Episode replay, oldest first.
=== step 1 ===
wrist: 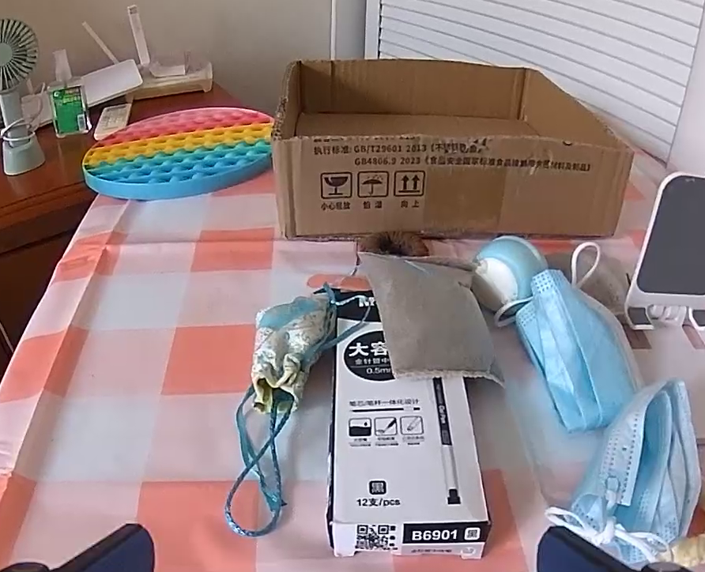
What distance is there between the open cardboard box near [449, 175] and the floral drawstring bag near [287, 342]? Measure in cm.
about 17.4 centimetres

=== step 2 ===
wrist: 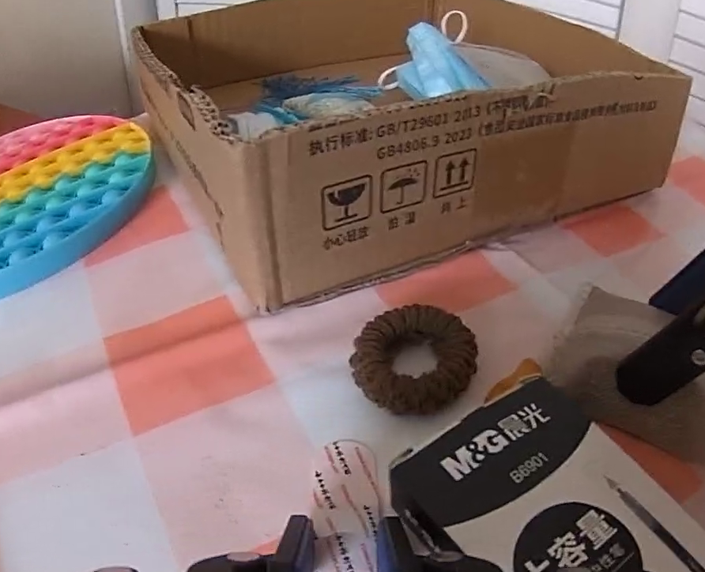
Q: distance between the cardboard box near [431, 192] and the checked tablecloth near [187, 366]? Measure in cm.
about 11.7 centimetres

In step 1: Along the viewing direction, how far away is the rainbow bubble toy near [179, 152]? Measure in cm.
about 52.9 centimetres

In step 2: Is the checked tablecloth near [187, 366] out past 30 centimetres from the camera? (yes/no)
no

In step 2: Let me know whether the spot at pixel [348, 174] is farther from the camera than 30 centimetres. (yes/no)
no

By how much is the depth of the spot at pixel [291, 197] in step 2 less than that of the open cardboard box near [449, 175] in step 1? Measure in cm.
19.0 centimetres

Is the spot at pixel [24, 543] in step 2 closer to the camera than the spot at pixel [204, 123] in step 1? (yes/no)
yes

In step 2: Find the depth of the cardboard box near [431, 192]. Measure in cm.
about 23.4 centimetres

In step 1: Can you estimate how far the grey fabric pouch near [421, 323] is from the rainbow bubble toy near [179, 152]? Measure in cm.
about 34.1 centimetres

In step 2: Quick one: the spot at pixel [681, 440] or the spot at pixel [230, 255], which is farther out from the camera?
the spot at pixel [230, 255]

